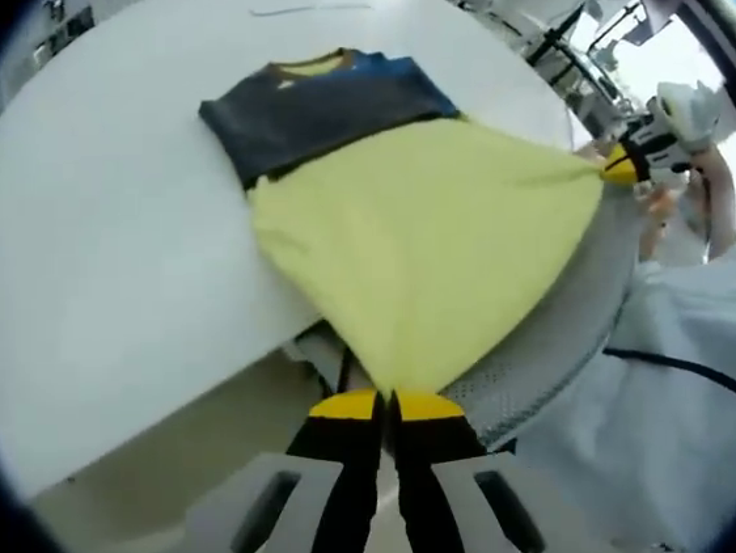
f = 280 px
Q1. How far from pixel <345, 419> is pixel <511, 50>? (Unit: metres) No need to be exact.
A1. Around 1.01 m.

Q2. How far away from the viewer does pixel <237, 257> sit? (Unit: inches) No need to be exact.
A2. I'd say 9 in.

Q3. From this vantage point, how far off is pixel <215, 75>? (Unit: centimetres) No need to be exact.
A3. About 27 cm from the camera.

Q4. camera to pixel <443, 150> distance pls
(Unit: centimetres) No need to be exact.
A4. Depth: 27 cm.

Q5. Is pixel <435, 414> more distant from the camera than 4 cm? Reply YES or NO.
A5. YES

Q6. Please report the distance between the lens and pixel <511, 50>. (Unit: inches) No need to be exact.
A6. It's roughly 22 in from the lens.

